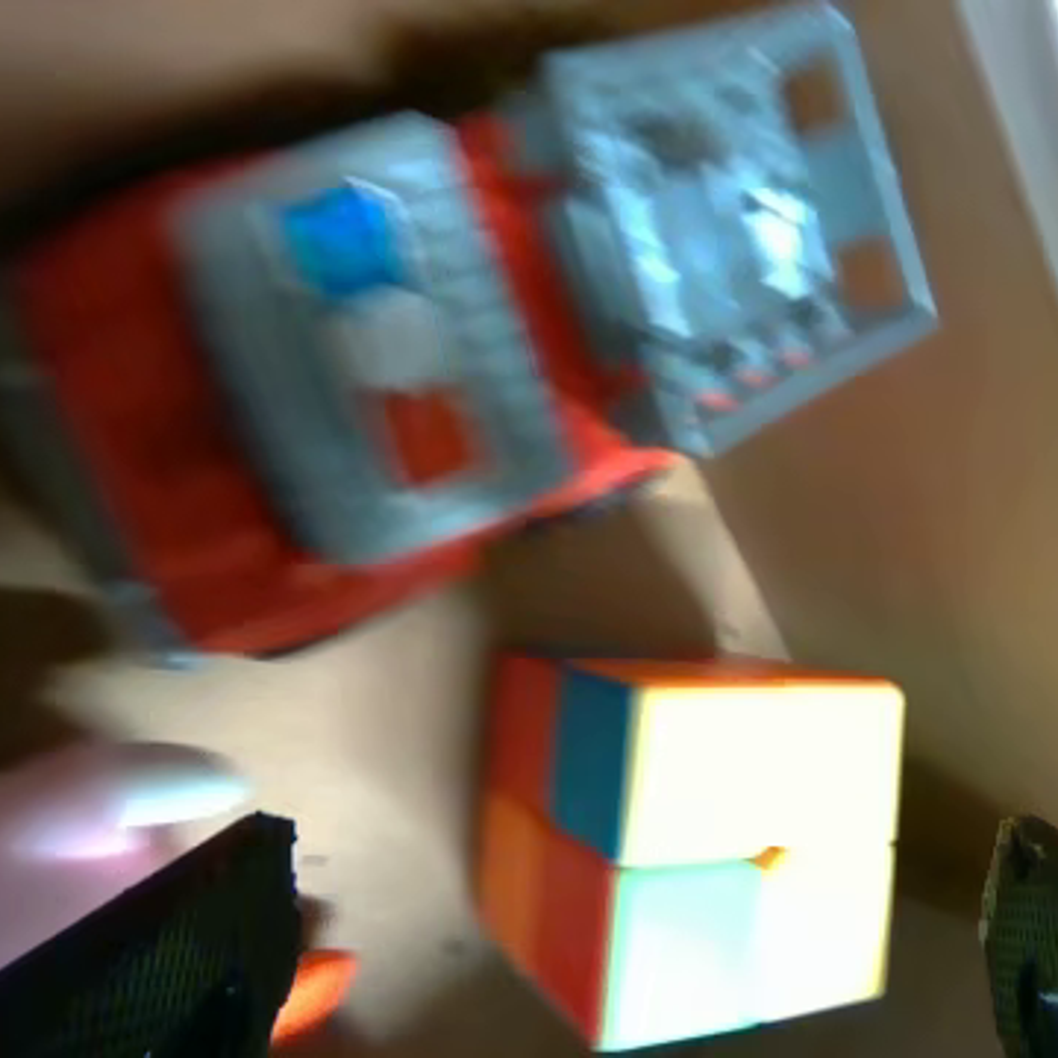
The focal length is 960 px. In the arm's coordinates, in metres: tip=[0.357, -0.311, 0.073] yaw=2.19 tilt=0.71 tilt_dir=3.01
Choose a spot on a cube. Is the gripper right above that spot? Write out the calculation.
Cube: pixel (689, 777)
Where the gripper would land: (394, 743)
Error right in the image ~ 0.028 m
Error up in the image ~ 0.001 m
Image right, in the arm's axes = (cos(yaw), sin(yaw)) = (cos(2.19), sin(2.19)) = (-0.580, 0.814)
Image up, in the arm's axes = (-sin(yaw), cos(yaw)) = (-0.814, -0.580)
Move = error right * image right + error up * image up = 0.028 * (-0.580, 0.814) + 0.001 * (-0.814, -0.580) = (-0.017, 0.022) m
New position = tip + move = (0.357, -0.311) + (-0.017, 0.022) = (0.340, -0.289) m
Distance to move = sqrt((-0.017)**2 + 0.022**2) = 0.028 m
Lined up (within 0.02 m)? 0.028 >= 0.02, so no
